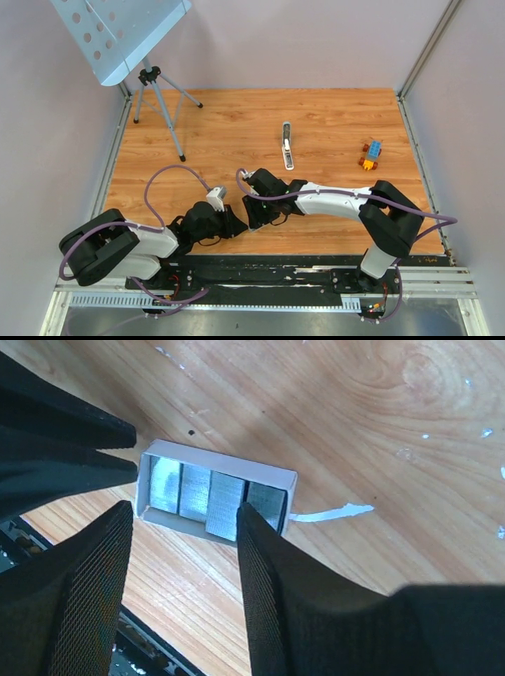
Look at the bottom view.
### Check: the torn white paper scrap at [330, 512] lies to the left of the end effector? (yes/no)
no

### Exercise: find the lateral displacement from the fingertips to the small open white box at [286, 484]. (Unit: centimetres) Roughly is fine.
To be in line with the small open white box at [286, 484], the fingertips should slide 3 cm to the right.

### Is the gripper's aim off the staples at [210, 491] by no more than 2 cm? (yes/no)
yes

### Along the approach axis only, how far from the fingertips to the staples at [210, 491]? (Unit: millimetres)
Along where the gripper points, the separation between its tips and the staples at [210, 491] is 9 mm.

